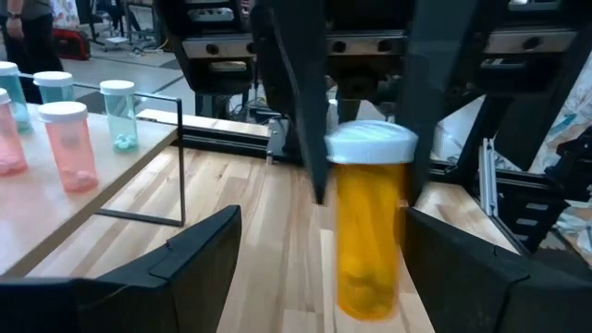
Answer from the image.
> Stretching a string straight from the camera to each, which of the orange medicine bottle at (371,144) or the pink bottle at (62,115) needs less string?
the orange medicine bottle
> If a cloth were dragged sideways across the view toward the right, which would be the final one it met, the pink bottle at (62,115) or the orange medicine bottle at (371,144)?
the orange medicine bottle
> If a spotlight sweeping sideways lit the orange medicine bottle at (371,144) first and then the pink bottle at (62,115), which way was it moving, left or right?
left
